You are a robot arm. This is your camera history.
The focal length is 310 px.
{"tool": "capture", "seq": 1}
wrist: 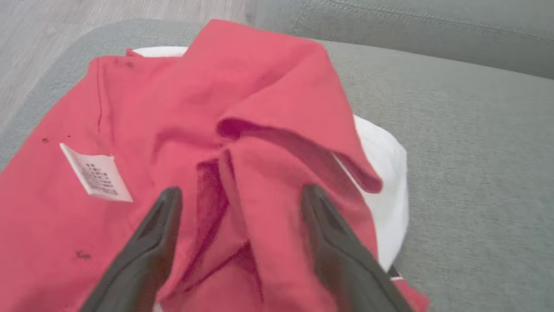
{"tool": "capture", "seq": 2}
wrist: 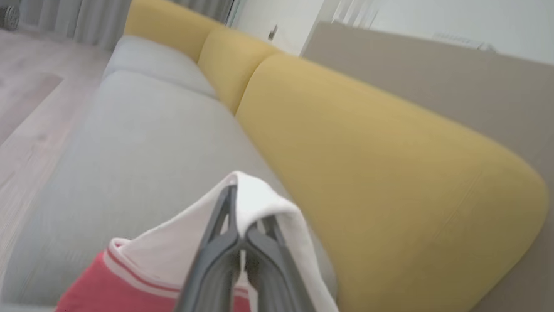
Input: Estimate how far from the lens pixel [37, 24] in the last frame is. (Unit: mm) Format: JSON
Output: {"value_mm": 2723}
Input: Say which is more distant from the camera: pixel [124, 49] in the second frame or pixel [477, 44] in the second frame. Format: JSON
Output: {"value": "pixel [124, 49] in the second frame"}
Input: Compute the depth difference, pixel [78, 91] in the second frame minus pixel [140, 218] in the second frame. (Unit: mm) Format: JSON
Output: {"value_mm": 1276}
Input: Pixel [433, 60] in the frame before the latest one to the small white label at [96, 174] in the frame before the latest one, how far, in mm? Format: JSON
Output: {"value_mm": 330}
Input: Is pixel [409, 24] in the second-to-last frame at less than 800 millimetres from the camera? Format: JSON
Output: {"value": true}
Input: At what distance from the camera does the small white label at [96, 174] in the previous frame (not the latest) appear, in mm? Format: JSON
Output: {"value_mm": 137}
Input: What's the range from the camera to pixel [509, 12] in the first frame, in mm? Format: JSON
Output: {"value_mm": 459}
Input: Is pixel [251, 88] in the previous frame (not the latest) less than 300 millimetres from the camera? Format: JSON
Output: {"value": true}
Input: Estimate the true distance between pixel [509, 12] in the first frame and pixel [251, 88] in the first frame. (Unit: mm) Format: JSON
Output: {"value_mm": 490}
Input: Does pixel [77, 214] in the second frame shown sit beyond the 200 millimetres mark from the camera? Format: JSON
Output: {"value": true}
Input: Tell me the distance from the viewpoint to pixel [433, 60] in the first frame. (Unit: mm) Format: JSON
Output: {"value_mm": 332}
